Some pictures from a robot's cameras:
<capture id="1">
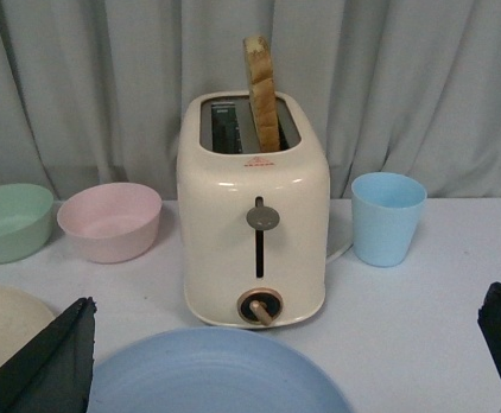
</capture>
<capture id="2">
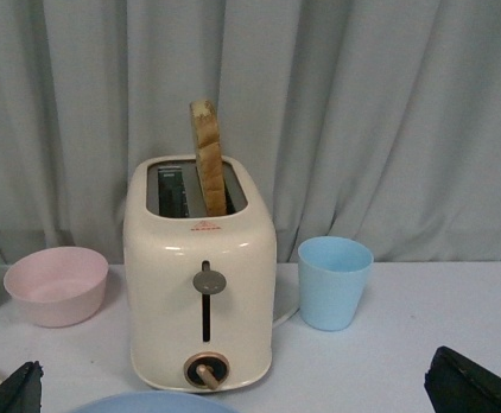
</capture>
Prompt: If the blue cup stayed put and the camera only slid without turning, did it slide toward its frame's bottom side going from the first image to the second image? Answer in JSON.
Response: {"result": "no"}

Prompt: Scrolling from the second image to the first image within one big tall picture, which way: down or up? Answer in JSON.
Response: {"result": "down"}

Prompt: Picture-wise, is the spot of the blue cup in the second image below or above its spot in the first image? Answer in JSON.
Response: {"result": "below"}

